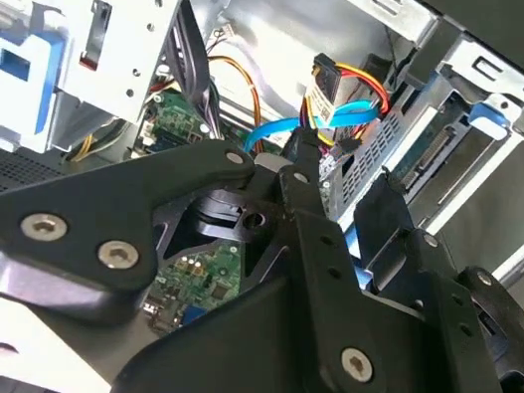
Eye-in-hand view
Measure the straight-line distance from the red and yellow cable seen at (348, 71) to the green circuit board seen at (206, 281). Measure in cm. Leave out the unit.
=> 29.5
